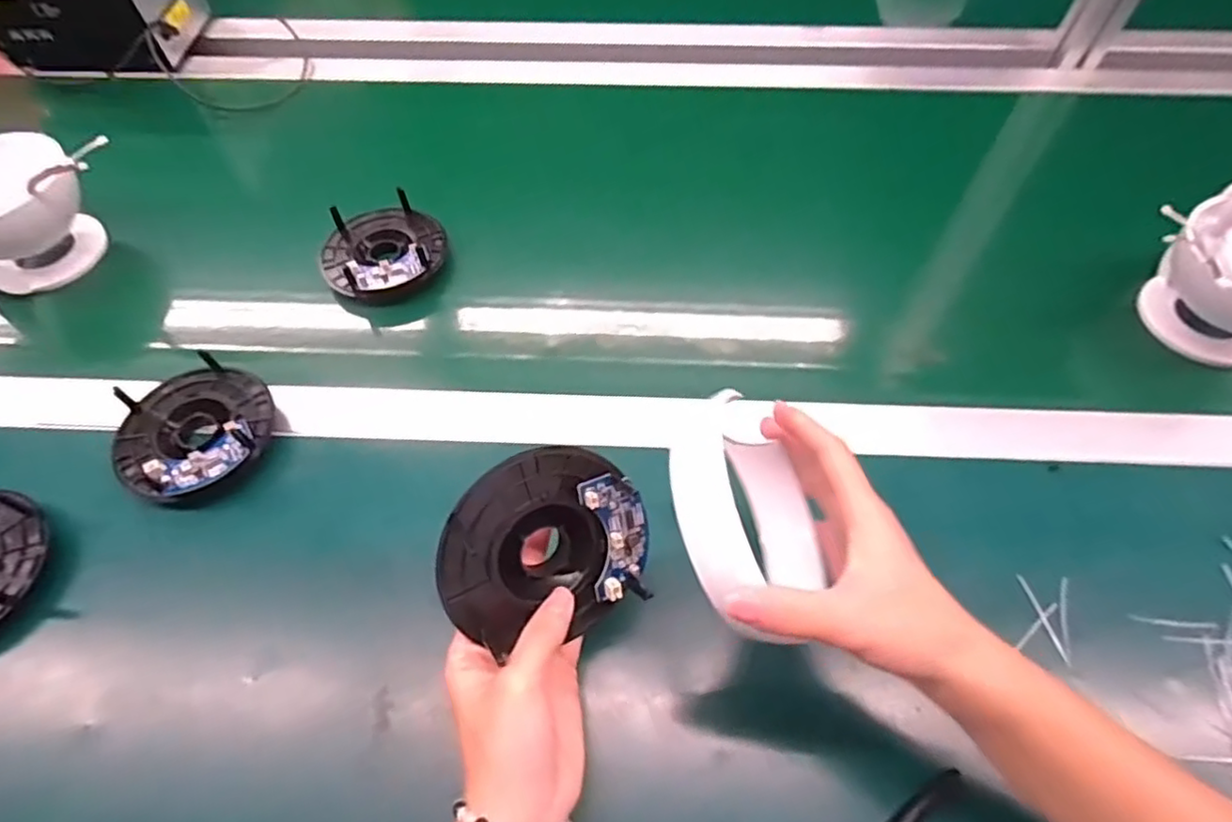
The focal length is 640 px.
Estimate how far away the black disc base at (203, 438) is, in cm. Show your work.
Edge pixels: (117, 429), (274, 428)
True span: about 10.7 cm
Apparent span = sqrt((274 - 117)^2 + (429 - 428)^2) = 157 px
Distance = focal length * true span / apparent span = 640 * 10.7 / 157 = 43.6 cm
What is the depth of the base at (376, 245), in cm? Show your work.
Edge pixels: (320, 251), (449, 251)
True span: about 10.8 cm
Apparent span = 449 - 320 = 129 px
Distance = focal length * true span / apparent span = 640 * 10.8 / 129 = 53.6 cm
